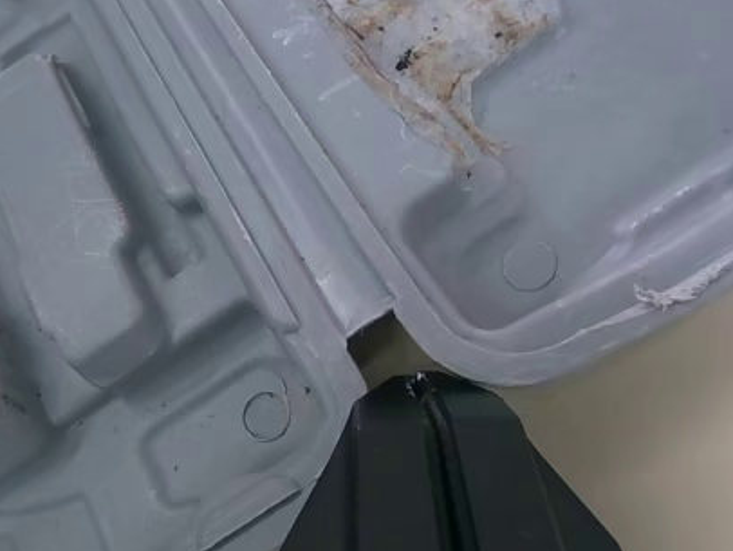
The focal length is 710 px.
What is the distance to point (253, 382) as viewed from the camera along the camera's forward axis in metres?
0.12

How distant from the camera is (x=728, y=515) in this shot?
100 millimetres

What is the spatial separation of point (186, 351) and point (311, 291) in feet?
0.11

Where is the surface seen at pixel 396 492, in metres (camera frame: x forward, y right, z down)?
(0.068, 0.003, 0.021)

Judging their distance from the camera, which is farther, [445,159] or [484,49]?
[484,49]

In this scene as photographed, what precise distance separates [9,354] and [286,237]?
58 mm

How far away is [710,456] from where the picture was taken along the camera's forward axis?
10.3 cm

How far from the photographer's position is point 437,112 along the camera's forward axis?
0.394 feet

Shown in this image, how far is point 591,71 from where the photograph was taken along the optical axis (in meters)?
0.12

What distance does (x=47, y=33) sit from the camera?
0.15m

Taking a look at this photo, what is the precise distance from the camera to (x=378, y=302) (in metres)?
0.10

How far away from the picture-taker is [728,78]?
116mm

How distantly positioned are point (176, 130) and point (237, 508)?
6.2 cm

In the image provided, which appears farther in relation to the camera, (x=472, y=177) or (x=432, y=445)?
(x=472, y=177)

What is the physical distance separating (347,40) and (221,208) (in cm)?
4.0

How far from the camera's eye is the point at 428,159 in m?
0.11

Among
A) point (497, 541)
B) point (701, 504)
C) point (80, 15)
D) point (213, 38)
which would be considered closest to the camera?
point (497, 541)

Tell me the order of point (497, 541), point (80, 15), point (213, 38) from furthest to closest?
point (80, 15)
point (213, 38)
point (497, 541)

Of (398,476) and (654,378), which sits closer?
(398,476)

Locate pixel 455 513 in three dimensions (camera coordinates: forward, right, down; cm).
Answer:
(6.6, 0.8, 2.2)

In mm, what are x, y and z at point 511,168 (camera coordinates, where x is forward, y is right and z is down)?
(118, 24, -17)

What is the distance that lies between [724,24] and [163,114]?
94 millimetres

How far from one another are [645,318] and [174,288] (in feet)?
0.25
